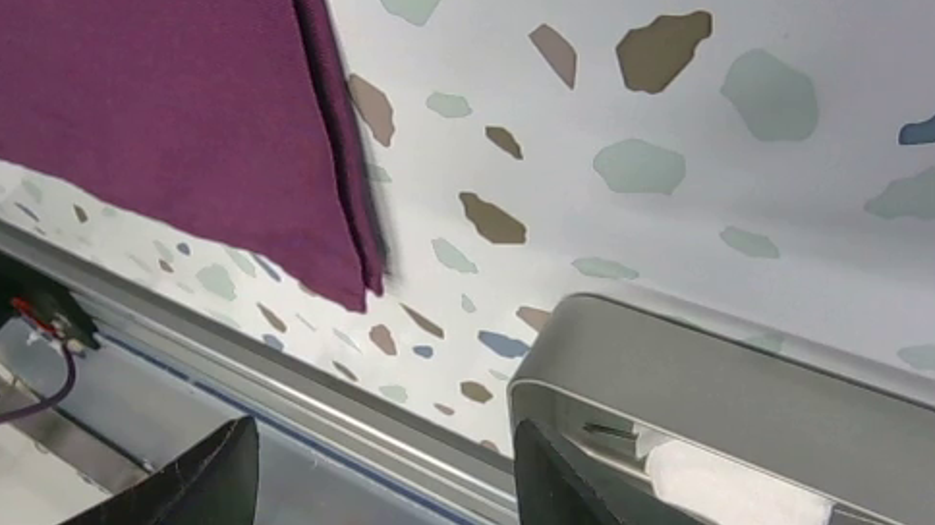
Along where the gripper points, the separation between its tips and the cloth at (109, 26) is 12.1 centimeters.
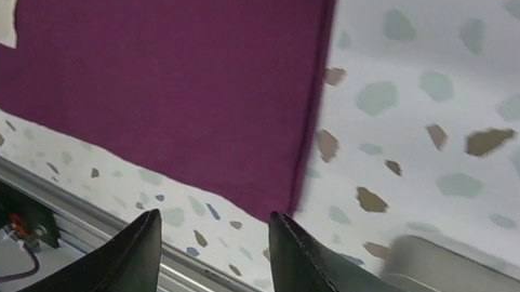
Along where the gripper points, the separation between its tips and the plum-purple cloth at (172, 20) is 12.7 centimeters.
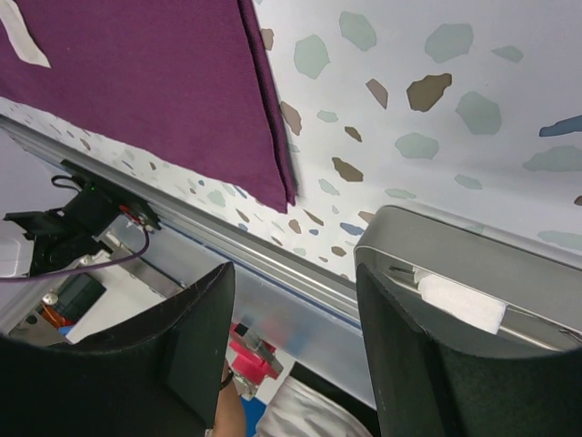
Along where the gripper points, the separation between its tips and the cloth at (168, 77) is 12.1 centimeters.
